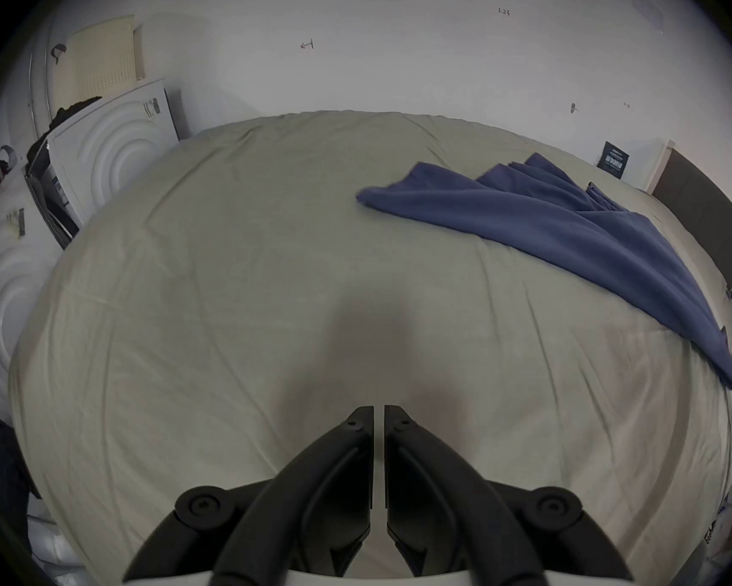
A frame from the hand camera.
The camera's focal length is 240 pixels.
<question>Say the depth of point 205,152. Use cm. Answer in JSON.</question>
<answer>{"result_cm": 42.2}</answer>
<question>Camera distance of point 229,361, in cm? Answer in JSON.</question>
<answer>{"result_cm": 13.3}</answer>
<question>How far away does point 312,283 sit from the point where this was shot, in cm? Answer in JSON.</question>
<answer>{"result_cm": 16.9}</answer>
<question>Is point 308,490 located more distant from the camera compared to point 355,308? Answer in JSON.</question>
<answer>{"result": false}</answer>
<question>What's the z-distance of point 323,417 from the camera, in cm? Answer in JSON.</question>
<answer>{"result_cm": 11.5}</answer>
